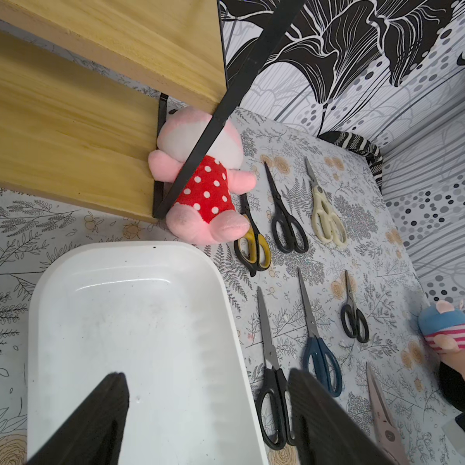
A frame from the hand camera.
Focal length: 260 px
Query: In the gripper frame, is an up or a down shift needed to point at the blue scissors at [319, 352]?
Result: down
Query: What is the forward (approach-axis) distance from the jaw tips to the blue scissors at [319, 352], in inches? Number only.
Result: 7.6
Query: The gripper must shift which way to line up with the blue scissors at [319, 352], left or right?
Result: right
